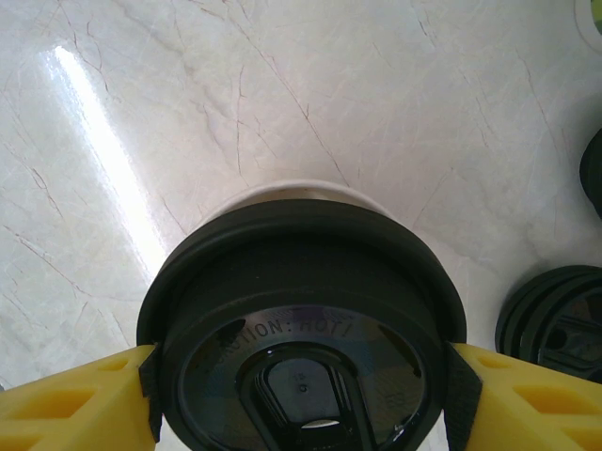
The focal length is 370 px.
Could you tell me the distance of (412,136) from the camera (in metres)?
0.216

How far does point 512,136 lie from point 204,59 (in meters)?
0.183

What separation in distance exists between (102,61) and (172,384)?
0.629 feet

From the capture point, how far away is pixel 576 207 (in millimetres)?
226

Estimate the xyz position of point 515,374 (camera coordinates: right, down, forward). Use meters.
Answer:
(0.044, 0.029, 0.073)

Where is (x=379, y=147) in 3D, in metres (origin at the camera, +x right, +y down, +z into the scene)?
(0.049, -0.046, 0.217)

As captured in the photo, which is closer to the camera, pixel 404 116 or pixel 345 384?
pixel 345 384

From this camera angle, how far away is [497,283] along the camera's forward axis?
23.6cm

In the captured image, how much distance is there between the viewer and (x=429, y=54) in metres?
0.206

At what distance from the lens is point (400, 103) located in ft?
0.695

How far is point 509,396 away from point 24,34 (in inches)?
10.52

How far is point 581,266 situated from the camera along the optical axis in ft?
0.709

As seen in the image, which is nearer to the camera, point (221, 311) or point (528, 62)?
point (221, 311)

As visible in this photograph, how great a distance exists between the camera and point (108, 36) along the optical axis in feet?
0.660

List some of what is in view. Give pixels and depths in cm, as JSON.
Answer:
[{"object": "round black lid", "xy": [301, 319], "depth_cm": 8.0}]

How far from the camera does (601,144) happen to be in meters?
0.202

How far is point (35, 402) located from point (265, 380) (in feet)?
0.154

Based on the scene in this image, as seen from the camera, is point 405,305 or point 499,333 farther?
point 499,333
